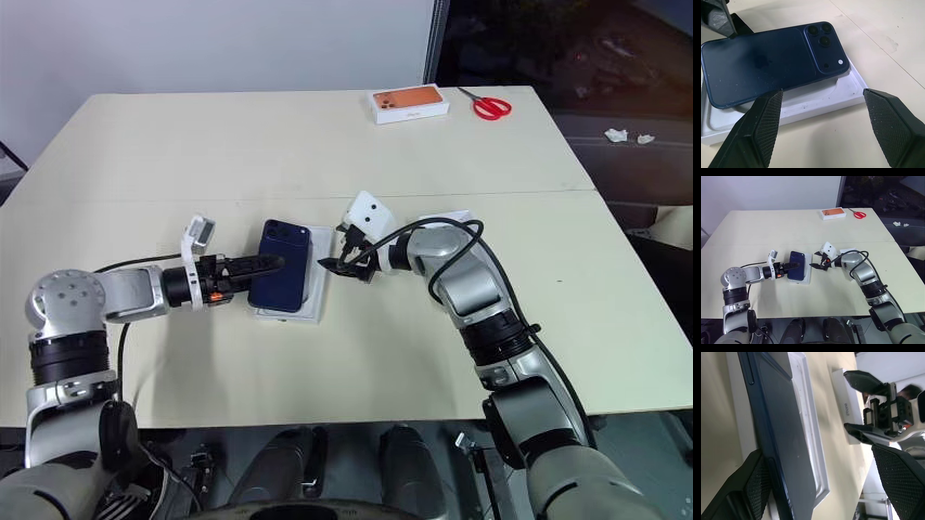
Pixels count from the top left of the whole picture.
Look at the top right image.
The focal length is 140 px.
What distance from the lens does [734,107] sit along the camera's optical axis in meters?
0.142

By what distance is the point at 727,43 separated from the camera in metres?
0.138

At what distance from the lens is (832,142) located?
5.36 inches

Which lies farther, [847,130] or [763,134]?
[847,130]

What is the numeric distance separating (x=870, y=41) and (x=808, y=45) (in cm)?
13.9

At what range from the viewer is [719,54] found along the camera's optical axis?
0.439ft

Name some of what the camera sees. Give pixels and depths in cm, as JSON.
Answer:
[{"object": "white box", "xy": [848, 89], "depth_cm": 16.8}]

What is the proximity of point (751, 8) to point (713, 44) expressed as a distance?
19.8cm

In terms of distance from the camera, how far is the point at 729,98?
0.411 ft

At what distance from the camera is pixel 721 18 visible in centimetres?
11.5

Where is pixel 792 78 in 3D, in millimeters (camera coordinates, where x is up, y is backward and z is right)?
(6, -145, -20)

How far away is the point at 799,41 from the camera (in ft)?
0.534

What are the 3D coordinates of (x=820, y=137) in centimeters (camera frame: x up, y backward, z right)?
(-5.4, -13.8, 0.9)

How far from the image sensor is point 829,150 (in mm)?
132

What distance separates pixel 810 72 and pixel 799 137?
6.9 centimetres

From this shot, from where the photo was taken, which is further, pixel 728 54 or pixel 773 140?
pixel 728 54

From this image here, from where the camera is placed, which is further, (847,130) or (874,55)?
(874,55)

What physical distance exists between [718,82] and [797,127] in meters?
0.087
